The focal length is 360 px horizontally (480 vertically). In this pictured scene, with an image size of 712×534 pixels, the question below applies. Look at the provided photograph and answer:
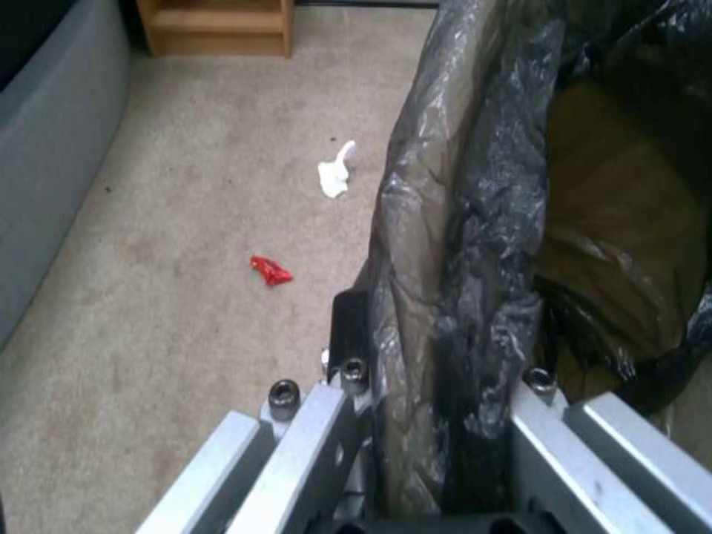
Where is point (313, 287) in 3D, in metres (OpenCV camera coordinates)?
(-0.077, 0.021, 0.679)

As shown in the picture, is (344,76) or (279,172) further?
(344,76)

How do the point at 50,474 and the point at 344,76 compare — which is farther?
the point at 344,76

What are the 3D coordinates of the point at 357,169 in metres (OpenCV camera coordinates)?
(0.007, -0.177, 0.841)

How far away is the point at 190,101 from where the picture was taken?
3.156ft

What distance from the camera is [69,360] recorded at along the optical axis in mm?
587

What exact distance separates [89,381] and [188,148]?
1.506 ft

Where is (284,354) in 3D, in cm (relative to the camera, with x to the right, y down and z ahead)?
(-11.7, 10.3, 61.0)

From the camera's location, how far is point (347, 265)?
699 millimetres

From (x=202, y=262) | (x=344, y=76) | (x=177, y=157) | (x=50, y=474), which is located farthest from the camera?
(x=344, y=76)

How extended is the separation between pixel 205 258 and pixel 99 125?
0.360 metres

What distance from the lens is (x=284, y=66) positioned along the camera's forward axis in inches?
42.37

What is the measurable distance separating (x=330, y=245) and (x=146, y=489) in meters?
0.424

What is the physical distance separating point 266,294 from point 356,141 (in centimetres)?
39.2

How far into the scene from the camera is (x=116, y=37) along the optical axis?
2.802 ft

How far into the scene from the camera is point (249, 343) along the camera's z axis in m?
0.617

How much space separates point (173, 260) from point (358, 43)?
31.38 inches

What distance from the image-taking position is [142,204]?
30.45 inches

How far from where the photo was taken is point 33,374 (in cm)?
57.1

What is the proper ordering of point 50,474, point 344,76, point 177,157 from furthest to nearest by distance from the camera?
1. point 344,76
2. point 177,157
3. point 50,474

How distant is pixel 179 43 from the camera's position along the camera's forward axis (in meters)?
1.077

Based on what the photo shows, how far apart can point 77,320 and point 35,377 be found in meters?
0.088
